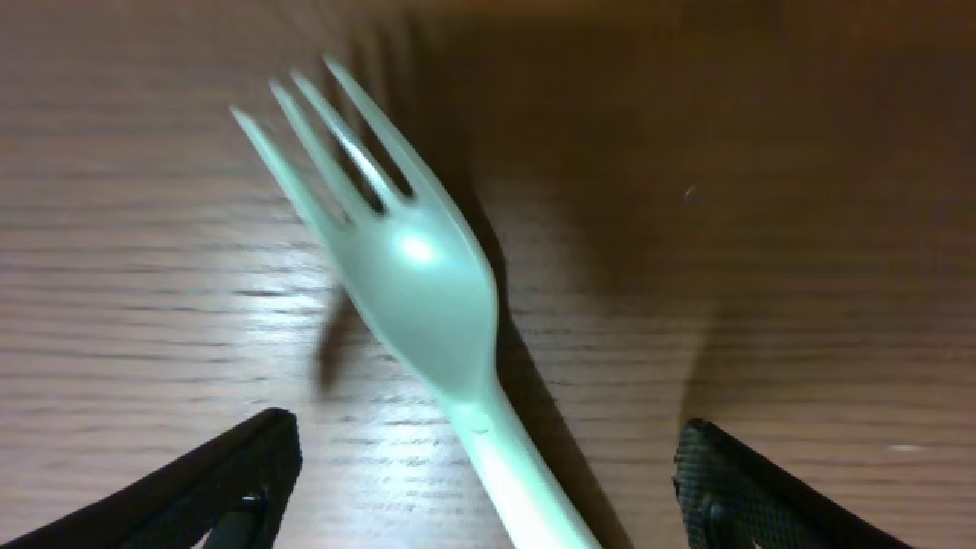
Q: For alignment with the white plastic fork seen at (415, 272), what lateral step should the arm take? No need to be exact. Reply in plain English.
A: The left/right displacement of the white plastic fork seen at (415, 272) relative to the tool tip is 1 cm to the left.
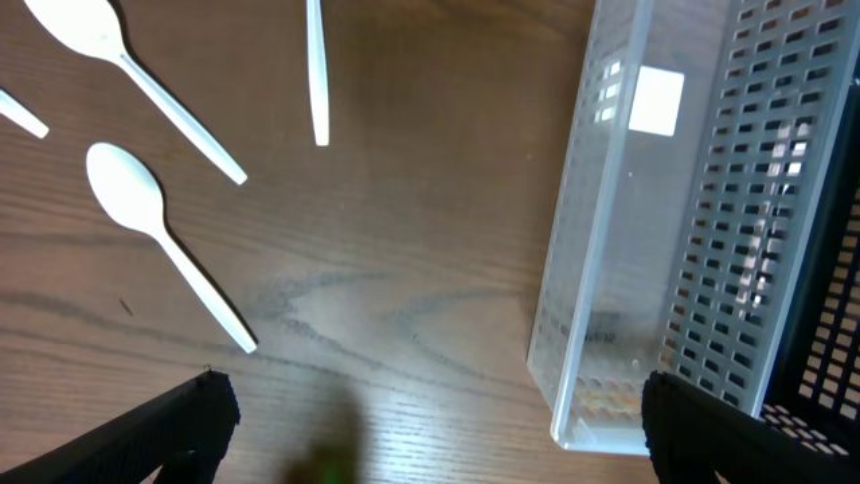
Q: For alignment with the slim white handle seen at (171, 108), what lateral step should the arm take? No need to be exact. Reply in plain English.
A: The left/right displacement of the slim white handle seen at (171, 108) relative to the tool tip is 17 cm to the left.
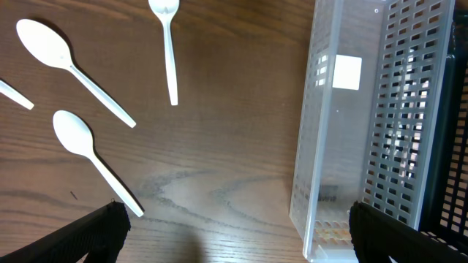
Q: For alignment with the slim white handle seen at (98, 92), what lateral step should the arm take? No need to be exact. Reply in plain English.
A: The left/right displacement of the slim white handle seen at (98, 92) relative to the tool tip is 17 cm to the left.
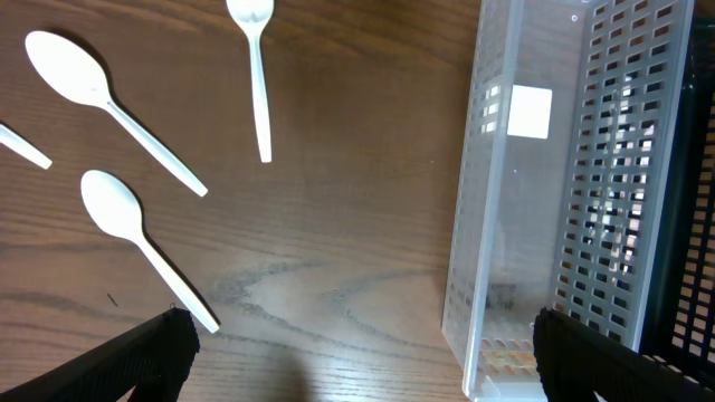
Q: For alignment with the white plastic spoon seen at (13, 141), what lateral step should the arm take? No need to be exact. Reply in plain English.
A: The left/right displacement of the white plastic spoon seen at (13, 141) relative to the tool tip is 27 cm to the left.
